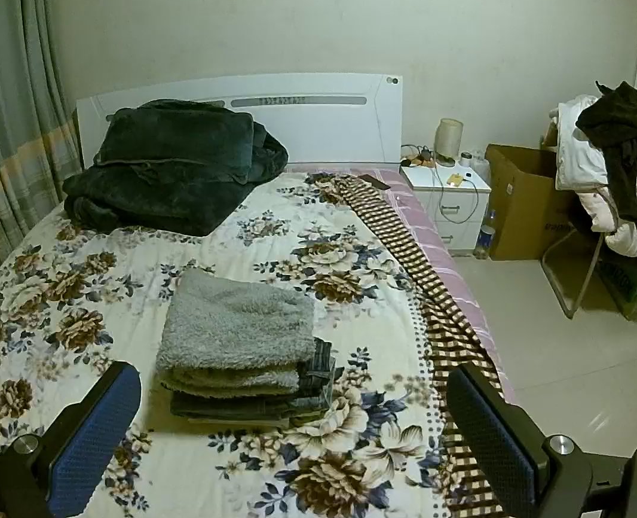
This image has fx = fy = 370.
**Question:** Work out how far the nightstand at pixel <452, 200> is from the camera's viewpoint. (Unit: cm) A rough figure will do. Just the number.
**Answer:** 172

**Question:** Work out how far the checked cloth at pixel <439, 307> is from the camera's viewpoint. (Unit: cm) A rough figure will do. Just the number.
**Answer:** 96

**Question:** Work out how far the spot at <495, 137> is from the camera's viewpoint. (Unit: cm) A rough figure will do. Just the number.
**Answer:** 190

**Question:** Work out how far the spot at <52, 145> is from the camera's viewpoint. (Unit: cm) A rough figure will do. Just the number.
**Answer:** 145

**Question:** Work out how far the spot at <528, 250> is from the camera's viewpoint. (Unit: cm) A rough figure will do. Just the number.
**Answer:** 191

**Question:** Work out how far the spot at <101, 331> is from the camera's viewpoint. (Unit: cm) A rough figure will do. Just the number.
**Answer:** 86

